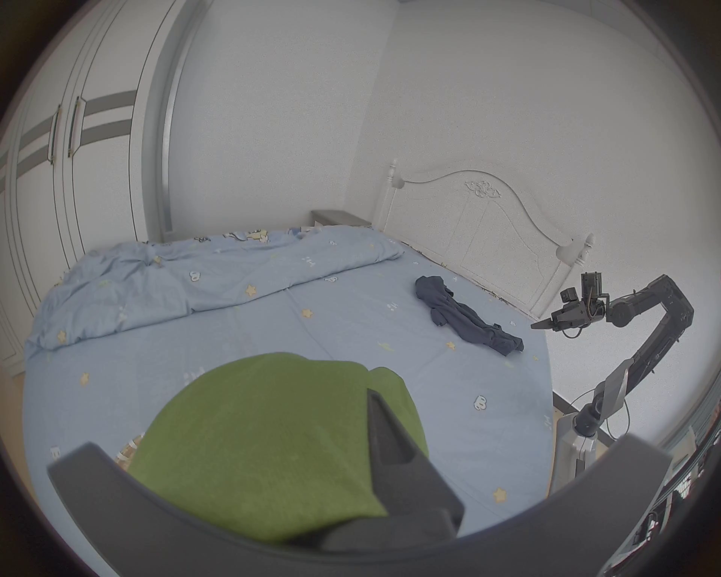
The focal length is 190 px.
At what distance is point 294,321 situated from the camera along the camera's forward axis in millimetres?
507

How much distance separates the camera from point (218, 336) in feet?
1.29

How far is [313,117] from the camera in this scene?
120.9cm

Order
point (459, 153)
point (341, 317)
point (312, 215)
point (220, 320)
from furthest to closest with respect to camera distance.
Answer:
point (312, 215), point (459, 153), point (341, 317), point (220, 320)

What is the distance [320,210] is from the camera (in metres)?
1.70

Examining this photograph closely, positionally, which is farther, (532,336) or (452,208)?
(452,208)

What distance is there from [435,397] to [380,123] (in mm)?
1928

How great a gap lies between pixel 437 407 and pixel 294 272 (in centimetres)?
57.8

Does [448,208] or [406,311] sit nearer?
[406,311]

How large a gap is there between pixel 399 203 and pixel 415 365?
50.08 inches

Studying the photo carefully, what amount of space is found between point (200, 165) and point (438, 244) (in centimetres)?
168.8

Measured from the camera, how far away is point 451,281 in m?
1.04

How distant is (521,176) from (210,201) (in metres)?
1.96

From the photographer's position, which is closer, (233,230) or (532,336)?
(532,336)

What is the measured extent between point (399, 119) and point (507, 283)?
4.763 ft

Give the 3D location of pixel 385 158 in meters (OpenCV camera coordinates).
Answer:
(0.211, -1.076, 1.417)

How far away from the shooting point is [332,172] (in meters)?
1.62

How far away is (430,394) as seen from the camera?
16.03 inches

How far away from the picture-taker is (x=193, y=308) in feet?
1.36

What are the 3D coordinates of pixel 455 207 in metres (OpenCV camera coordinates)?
(0.615, -0.530, 1.131)

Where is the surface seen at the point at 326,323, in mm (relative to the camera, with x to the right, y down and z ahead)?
(-95, 97, 533)

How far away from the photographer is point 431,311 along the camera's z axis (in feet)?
2.33

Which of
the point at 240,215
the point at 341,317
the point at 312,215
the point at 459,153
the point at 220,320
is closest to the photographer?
the point at 220,320
